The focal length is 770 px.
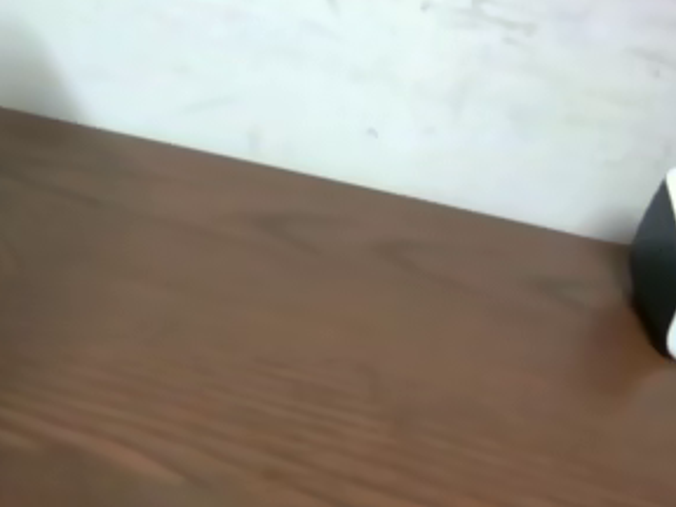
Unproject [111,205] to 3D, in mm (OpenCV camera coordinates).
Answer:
(-152, -32, 500)

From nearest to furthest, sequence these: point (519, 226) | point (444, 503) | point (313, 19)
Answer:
point (444, 503) < point (313, 19) < point (519, 226)

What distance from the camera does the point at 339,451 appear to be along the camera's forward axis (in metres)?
0.350

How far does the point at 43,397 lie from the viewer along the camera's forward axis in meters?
0.331

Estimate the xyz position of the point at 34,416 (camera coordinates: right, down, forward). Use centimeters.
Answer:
(-13.4, 7.2, 32.0)

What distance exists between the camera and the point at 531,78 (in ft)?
1.905

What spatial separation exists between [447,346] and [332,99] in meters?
0.232

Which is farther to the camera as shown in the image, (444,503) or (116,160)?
(116,160)

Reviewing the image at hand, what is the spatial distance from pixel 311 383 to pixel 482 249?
0.228 meters

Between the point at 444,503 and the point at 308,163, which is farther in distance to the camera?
the point at 308,163

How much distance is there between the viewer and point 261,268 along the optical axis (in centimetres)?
47.5

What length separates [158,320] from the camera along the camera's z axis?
1.321ft

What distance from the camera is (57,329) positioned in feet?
1.232

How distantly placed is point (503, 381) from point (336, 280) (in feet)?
0.392

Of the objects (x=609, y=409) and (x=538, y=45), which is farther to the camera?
(x=538, y=45)

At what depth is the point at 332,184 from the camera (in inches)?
24.10

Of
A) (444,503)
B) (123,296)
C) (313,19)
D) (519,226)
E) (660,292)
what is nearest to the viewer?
(444,503)

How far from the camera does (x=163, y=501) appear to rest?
29.8 cm

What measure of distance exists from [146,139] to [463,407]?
34.4 cm

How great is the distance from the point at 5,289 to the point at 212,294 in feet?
0.374

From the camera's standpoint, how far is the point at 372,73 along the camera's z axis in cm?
58.2

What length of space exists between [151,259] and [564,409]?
0.820ft

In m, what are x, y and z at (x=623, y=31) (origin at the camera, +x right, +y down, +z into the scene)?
(0.194, -0.151, 0.564)
